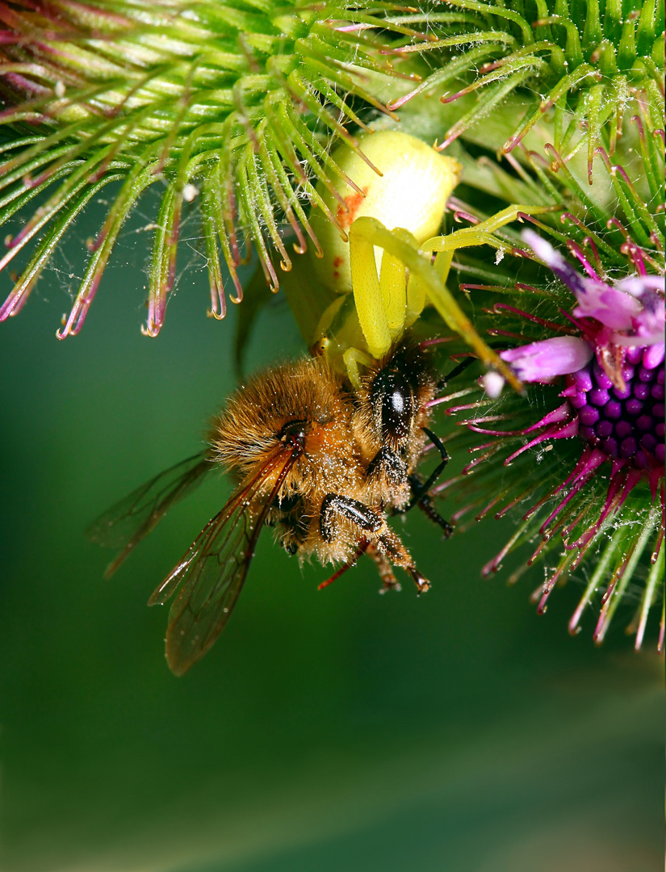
Query: What depth does the camera see the honeybee at <292, 485> at? Use a full sentence.
Result: The estimated depth of the honeybee at <292, 485> from the camera is 48 millimeters.
Query: What is the distance between the camera and the surface at <186, 51>? Use a full sentence.
Result: The surface at <186, 51> lies at roughly 43 millimeters from the camera.
Query: Can you tell how far the surface at <592, 222> is from the camera? Use a full sentence.
Result: The z-distance from the camera to the surface at <592, 222> is 48 millimeters.
Query: how far is it the honeybee at <292, 485> to the surface at <592, 222>
Use a full sentence.
Result: As the crow flies, the honeybee at <292, 485> to the surface at <592, 222> is 14 millimeters.
Query: What is the distance between the camera and the surface at <381, 287>? Use a full sentence.
Result: From the viewpoint of this photo, the surface at <381, 287> is 48 millimeters away.
Query: If I'm looking through this camera, how far away is the surface at <415, 418>? Use a full sentence.
Result: The estimated depth of the surface at <415, 418> from the camera is 48 millimeters.
